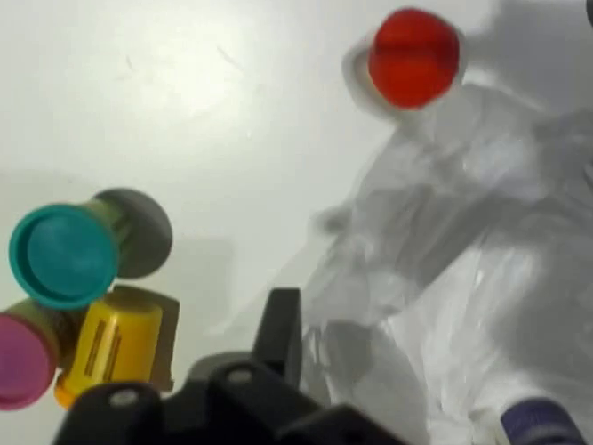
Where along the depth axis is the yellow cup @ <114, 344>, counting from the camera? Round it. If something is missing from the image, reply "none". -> 35 cm
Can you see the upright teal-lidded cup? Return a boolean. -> True
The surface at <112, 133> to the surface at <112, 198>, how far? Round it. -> 4 cm
